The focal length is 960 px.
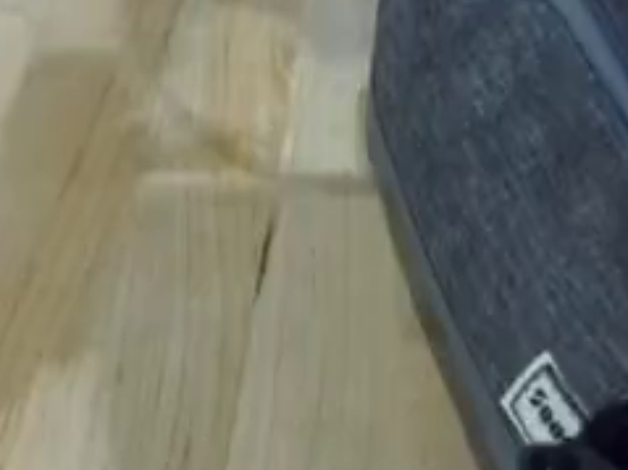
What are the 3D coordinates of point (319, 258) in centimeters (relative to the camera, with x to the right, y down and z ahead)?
(0.2, 0.8, 31.0)

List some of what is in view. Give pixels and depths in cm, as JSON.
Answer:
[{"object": "bag", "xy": [545, 195], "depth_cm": 21.6}]

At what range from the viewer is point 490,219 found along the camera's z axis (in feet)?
0.765

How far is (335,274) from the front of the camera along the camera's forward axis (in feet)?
1.003

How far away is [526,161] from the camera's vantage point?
221 mm

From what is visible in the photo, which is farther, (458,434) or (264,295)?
(264,295)

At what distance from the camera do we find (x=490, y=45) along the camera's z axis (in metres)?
0.231

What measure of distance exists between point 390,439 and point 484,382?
0.132 feet

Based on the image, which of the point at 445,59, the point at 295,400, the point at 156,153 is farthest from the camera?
the point at 156,153

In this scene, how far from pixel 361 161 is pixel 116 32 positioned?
10.7 centimetres

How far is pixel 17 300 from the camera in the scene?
0.303 metres

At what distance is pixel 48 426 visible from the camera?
27.5 cm

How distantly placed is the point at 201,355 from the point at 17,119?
116mm

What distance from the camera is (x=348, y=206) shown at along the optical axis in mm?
323

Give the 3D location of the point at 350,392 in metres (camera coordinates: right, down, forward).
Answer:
(0.011, 0.046, 0.278)

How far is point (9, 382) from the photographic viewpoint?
0.935 feet

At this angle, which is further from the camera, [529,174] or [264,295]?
[264,295]

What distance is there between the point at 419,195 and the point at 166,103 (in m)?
0.121
